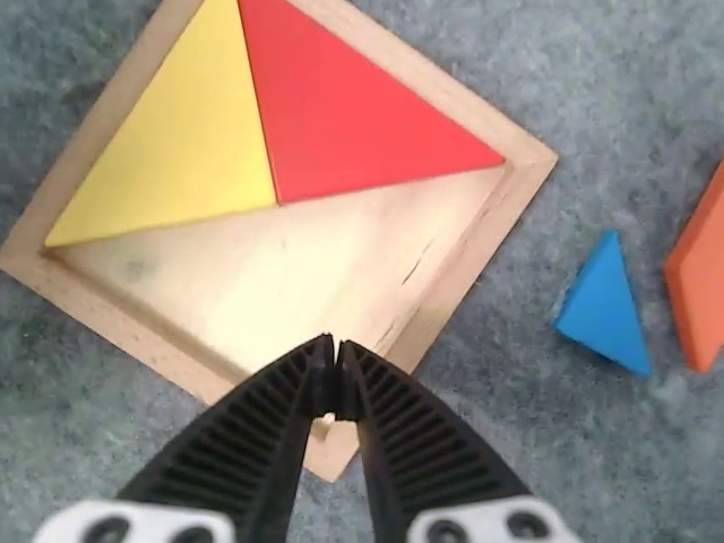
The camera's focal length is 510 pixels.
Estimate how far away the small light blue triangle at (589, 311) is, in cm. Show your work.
True size: about 2.5 cm
Opposite edges: (556, 320), (635, 301)
Size in pixels = sqrt((635 - 556)^2 + (320 - 301)^2) = 81 px
Distance from the camera = focal length * true size / size in pixels = 510 * 2.5 / 81 = 15.7 cm
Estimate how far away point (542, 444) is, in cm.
16.6
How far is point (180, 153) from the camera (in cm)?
14.8
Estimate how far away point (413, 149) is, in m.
0.152
